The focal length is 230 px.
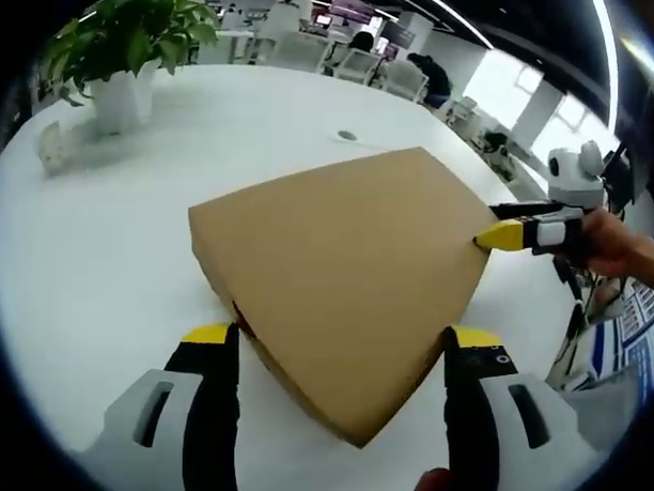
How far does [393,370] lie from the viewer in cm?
9.4

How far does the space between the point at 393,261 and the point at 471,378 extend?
0.083 m

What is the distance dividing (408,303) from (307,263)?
6.0 centimetres

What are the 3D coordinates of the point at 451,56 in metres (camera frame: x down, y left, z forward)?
(-5.047, -3.286, 3.766)

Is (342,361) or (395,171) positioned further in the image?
(395,171)

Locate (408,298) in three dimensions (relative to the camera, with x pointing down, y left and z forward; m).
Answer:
(0.030, -0.046, 0.120)

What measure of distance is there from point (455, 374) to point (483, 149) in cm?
507.3

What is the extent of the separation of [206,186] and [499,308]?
447mm

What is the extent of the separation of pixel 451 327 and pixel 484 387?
0.180 ft

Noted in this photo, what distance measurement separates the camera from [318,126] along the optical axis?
0.414m

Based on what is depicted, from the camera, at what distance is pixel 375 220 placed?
147mm

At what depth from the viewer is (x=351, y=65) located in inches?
77.57

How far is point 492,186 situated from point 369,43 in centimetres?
236.9

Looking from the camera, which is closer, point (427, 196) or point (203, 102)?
point (427, 196)

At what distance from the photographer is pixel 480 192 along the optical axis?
19.36 inches

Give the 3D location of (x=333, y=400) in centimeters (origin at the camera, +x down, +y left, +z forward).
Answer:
(6.6, -0.2, 8.0)

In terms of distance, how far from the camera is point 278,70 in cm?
65.9

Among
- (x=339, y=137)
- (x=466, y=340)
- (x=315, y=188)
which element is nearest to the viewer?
(x=466, y=340)

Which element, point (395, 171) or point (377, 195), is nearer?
point (377, 195)

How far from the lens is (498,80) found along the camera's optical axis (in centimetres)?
302.8

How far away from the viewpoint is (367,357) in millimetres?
95

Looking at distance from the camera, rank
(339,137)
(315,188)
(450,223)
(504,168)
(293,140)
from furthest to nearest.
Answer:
(504,168), (339,137), (293,140), (450,223), (315,188)

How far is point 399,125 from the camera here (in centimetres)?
58.0
